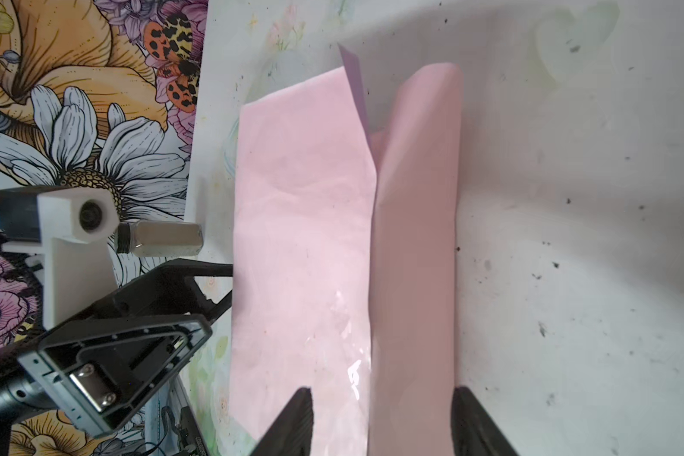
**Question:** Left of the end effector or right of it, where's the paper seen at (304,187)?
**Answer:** Left!

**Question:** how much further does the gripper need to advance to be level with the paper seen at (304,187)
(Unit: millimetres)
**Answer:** 78 mm or so.

